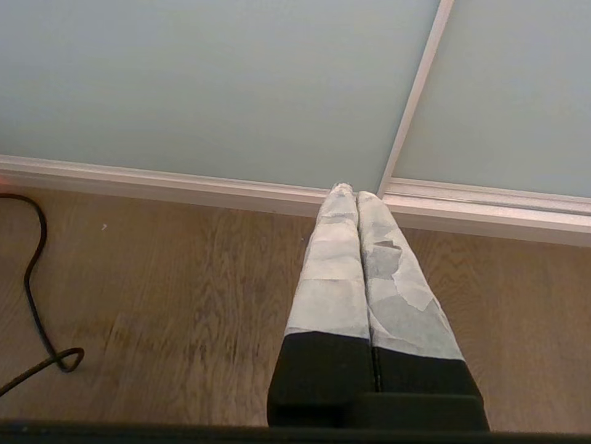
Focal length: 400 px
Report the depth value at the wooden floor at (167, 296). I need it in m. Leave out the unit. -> 0.757
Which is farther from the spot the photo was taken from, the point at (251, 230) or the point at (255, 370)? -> point at (251, 230)
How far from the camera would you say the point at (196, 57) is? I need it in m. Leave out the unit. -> 0.490
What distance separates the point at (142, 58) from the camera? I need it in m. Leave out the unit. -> 0.505
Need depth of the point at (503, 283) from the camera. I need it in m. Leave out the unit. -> 0.762
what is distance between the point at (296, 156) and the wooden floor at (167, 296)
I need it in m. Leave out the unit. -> 0.360
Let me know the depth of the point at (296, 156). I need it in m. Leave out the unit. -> 0.666
